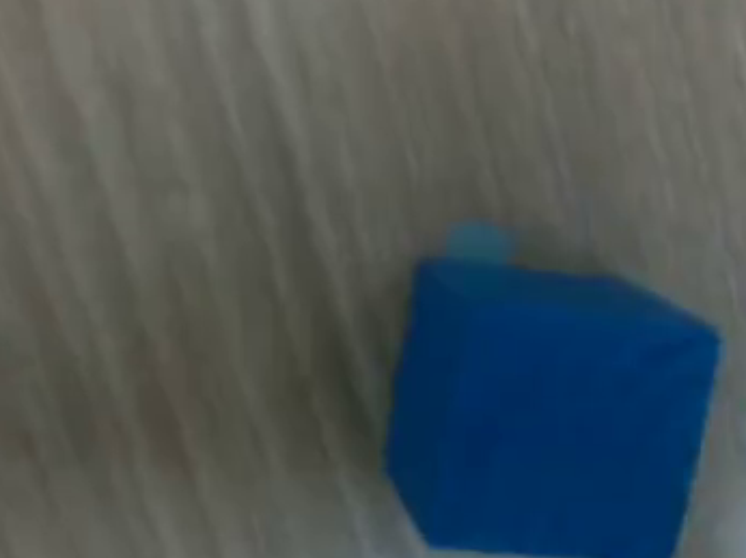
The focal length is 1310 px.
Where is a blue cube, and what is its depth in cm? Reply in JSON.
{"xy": [553, 388], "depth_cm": 12.5}
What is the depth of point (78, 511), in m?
0.152
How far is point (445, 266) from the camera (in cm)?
14.3
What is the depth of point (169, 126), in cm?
14.1
